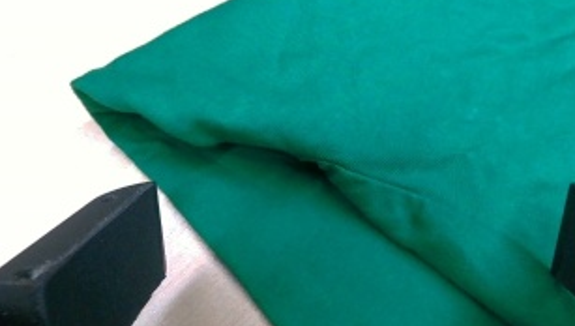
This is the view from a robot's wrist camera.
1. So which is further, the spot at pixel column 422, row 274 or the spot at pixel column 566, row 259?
spot at pixel column 422, row 274
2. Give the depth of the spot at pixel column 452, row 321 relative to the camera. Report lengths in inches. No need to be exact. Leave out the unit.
4
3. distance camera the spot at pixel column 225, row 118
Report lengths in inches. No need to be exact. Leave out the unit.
5
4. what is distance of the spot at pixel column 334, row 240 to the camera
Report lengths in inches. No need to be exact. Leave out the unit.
4
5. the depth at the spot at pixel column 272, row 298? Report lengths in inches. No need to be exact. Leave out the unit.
4
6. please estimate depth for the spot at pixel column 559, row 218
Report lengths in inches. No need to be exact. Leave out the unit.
4
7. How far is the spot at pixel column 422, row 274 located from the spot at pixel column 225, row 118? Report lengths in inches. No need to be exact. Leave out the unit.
3
